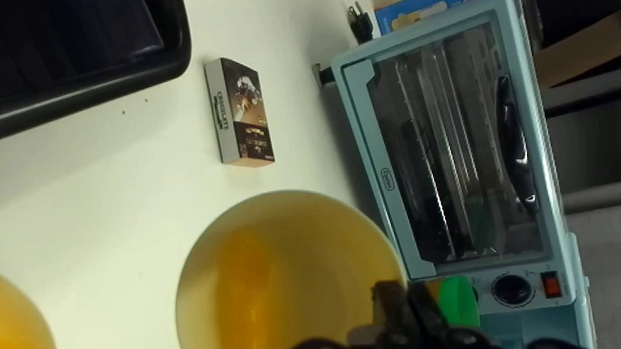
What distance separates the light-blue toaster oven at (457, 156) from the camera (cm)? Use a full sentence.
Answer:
The light-blue toaster oven at (457, 156) lies at roughly 56.2 centimetres from the camera.
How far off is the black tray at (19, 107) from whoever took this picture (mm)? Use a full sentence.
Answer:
In this image, the depth of the black tray at (19, 107) is roughly 228 millimetres.
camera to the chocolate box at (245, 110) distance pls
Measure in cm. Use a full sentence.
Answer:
The chocolate box at (245, 110) lies at roughly 39.4 centimetres from the camera.
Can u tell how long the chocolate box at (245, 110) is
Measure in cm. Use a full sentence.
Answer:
Lengthwise, the chocolate box at (245, 110) comes in at around 8.0 centimetres.
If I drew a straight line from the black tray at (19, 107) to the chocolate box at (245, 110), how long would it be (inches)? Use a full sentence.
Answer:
In the real scene, the black tray at (19, 107) and the chocolate box at (245, 110) are separated by 7.5 inches, point to point.
